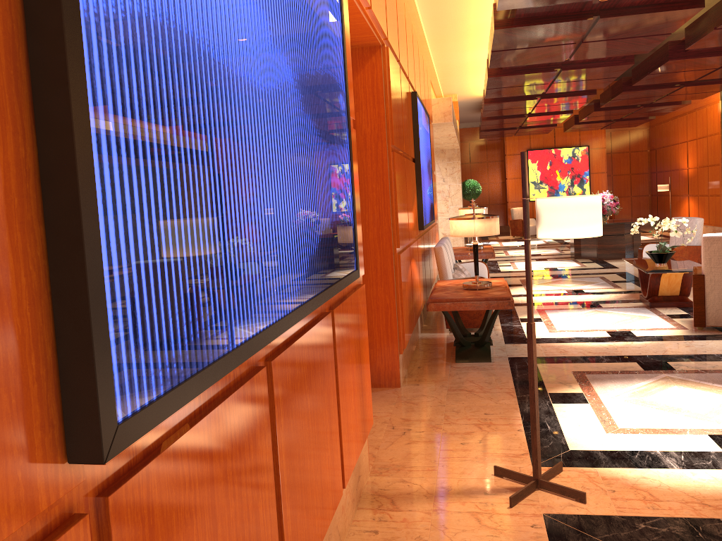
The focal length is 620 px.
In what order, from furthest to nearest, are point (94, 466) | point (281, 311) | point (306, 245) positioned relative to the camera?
point (306, 245), point (281, 311), point (94, 466)

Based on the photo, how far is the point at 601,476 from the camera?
318cm

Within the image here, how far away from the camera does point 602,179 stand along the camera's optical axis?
2063 cm

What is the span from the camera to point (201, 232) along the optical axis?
3.97 feet

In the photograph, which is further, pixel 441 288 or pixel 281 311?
pixel 441 288

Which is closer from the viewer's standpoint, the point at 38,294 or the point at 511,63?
the point at 38,294

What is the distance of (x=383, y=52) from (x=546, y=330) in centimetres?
350

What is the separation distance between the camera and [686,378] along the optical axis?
4681mm

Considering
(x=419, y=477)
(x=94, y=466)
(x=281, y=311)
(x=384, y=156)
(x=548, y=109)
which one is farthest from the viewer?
(x=548, y=109)

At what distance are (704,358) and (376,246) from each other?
9.54 ft

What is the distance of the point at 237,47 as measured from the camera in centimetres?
145

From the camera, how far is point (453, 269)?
731 centimetres

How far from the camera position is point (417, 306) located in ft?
20.1

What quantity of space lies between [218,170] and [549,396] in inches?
148

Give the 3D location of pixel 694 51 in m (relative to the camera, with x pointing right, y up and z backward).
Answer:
(4.90, 2.85, -9.16)

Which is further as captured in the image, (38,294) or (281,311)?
(281,311)

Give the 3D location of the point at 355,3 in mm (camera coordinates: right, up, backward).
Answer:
(-35, 1426, -3672)

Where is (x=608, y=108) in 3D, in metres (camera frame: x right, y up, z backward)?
(5.92, 3.28, -14.91)

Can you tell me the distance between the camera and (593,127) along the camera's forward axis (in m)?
19.0

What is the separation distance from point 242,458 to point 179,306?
1.86 ft

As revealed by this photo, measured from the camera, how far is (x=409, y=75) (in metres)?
6.40

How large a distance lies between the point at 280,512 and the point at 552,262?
11.7 m

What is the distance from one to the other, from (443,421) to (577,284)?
6.16 metres
